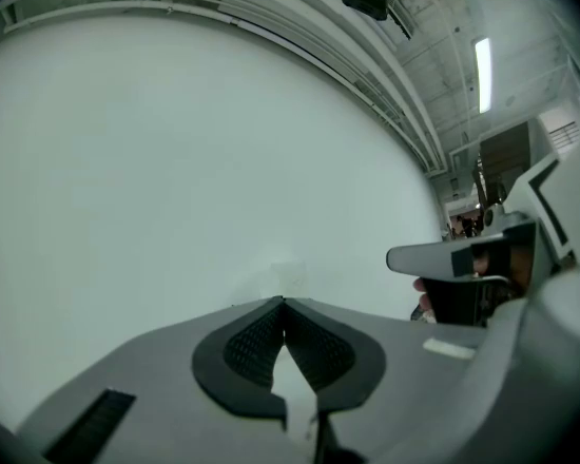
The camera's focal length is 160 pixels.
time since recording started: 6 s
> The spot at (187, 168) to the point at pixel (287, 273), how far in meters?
about 0.388 metres
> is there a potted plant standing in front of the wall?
no, there's no potted plant in view.
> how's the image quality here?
a bit soft, with a greenish tint
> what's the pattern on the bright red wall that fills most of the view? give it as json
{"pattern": "none, it's plain", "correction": "the wall is pale greenish white, not bright red"}
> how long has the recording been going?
it's been going for 6 seconds.
